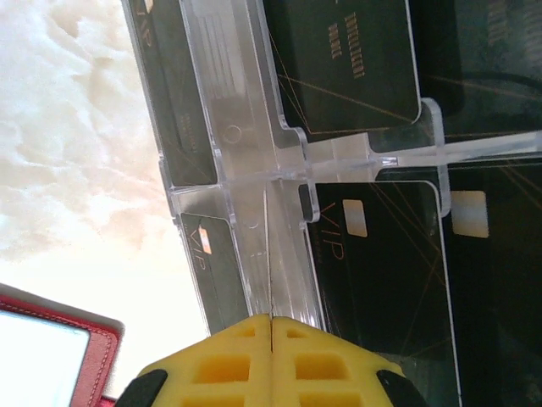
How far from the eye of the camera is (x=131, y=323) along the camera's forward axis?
17.1 cm

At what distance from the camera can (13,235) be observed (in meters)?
0.16

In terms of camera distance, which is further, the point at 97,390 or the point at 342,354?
the point at 97,390

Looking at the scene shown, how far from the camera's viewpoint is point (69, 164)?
6.15 inches

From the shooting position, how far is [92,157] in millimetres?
157

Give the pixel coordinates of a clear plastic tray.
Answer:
[246,127]

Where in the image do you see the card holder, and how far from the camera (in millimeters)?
(51,313), 167 millimeters

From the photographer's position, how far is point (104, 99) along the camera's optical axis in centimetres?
15.3

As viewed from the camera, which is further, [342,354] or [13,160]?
[13,160]

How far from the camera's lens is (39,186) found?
15.7 cm

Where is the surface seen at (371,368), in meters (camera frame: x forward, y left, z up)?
(0.064, -0.019, -0.031)

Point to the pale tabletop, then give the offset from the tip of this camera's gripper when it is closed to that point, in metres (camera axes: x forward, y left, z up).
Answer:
[76, 127], offset (0.061, 0.091, 0.072)

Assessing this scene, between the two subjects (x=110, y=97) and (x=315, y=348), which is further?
(x=110, y=97)

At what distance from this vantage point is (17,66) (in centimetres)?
14.8

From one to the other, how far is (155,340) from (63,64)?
141 millimetres

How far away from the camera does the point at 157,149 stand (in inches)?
6.24

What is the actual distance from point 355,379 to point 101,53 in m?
0.16

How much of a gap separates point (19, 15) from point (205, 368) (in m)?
0.17

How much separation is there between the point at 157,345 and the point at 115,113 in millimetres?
119

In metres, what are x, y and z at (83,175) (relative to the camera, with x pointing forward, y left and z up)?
(0.157, 0.089, 0.015)
